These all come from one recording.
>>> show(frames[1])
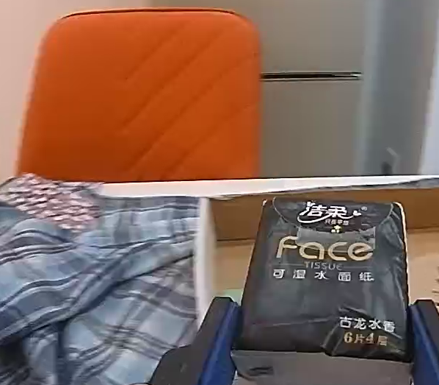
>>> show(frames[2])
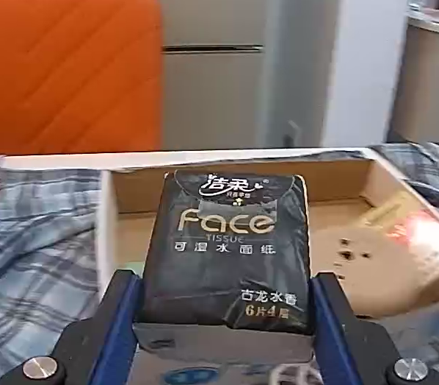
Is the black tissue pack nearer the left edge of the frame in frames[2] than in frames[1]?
yes

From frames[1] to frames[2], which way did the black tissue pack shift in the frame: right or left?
left

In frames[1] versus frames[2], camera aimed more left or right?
left

